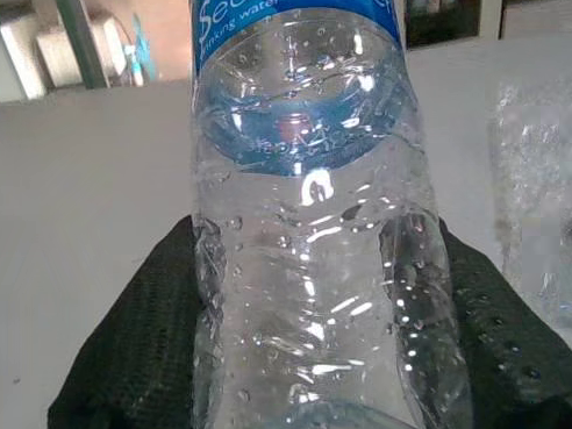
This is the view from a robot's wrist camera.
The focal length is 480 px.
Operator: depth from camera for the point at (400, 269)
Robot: Around 0.075 m.
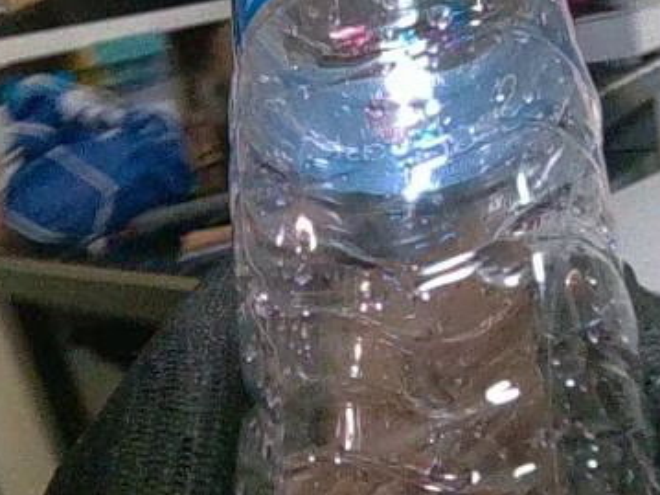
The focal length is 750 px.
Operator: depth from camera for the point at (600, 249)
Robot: Around 0.073 m.
